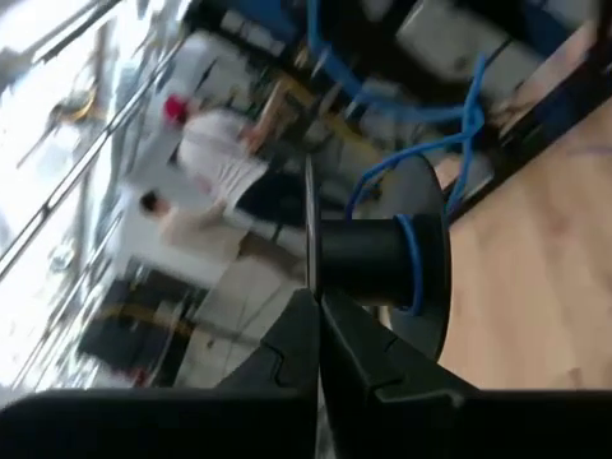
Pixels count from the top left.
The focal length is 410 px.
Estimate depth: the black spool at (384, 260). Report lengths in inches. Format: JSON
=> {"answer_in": 5.2}
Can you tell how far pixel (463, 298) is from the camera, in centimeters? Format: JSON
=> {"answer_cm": 63.5}
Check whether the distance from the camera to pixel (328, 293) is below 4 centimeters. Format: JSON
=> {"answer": false}
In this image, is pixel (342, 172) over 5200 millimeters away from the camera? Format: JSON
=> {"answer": false}
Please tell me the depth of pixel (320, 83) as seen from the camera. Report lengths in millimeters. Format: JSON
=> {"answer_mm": 1041}
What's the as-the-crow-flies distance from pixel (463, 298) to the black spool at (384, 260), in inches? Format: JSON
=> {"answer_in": 21.8}
